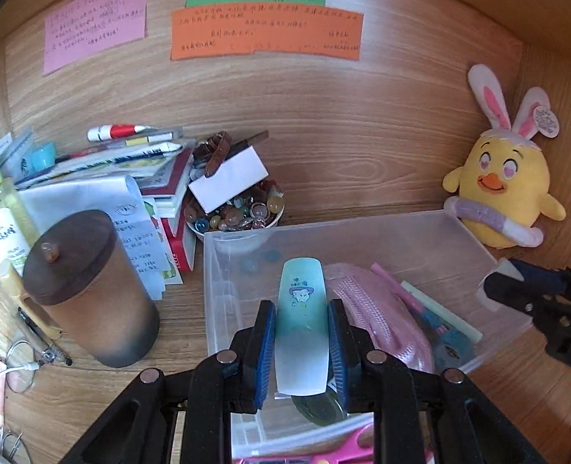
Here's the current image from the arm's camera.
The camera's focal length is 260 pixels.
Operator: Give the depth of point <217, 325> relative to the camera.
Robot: The depth is 5.8 in.
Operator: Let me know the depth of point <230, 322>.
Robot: About 8.2 in.
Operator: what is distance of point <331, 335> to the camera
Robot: Close to 3.8 in.
